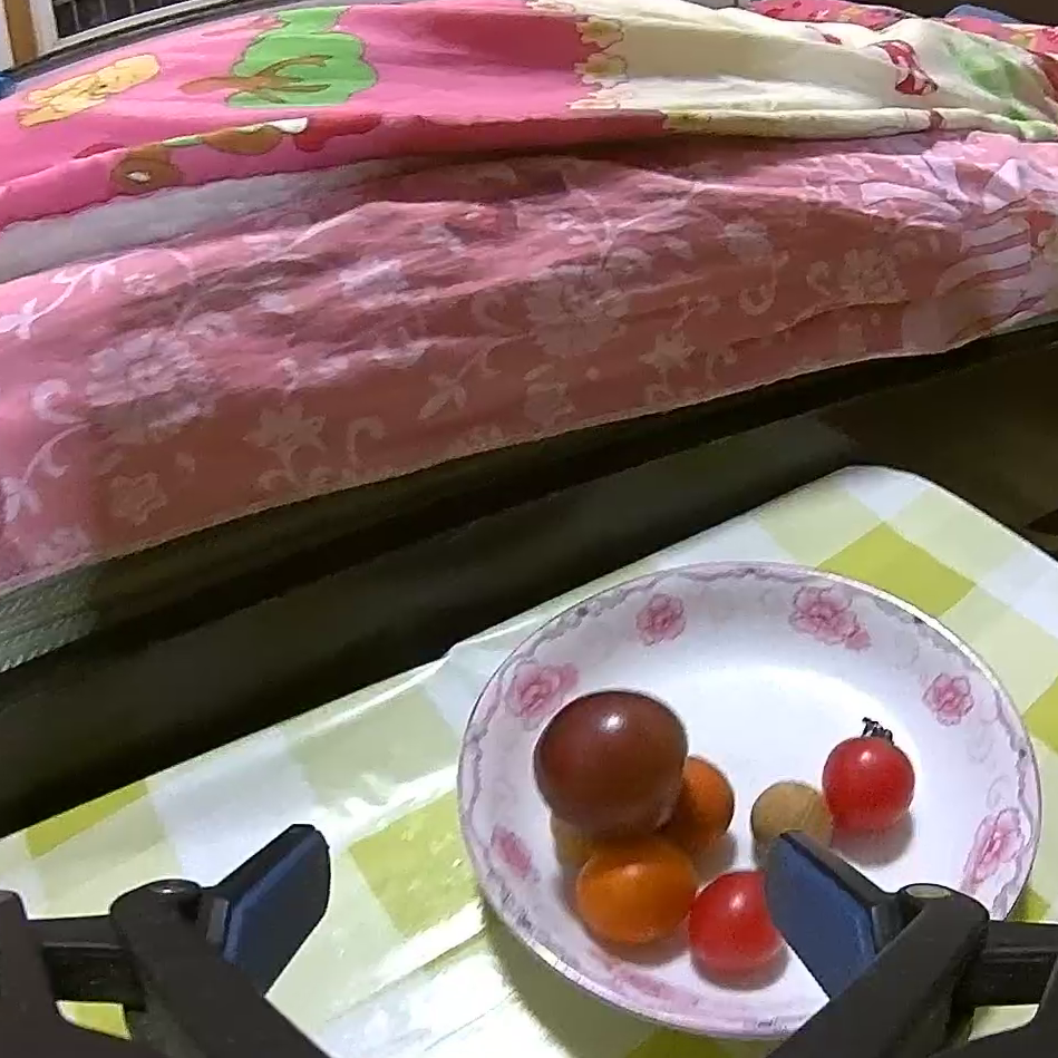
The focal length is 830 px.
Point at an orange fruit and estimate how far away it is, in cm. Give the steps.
Pixel: (634, 887)
Edges: (575, 898), (697, 883)
Size in the image = √((697 − 575)² + (898 − 883)²) = 123 px
Real size ≈ 3.3 cm
Depth = focal length × real size ÷ size in the image = 830 × 3.3 ÷ 123 = 22.3 cm
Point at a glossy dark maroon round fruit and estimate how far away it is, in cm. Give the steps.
Pixel: (609, 757)
Edges: (534, 763), (683, 763)
Size in the image = 683 − 534 = 149 px
Real size ≈ 3.9 cm
Depth = focal length × real size ÷ size in the image = 830 × 3.9 ÷ 149 = 21.7 cm
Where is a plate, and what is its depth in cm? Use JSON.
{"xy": [770, 661], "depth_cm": 29.9}
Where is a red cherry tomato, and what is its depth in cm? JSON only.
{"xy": [870, 782], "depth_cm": 23.2}
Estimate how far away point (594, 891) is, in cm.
21.6
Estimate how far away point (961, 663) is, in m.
0.258
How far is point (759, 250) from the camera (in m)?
0.321
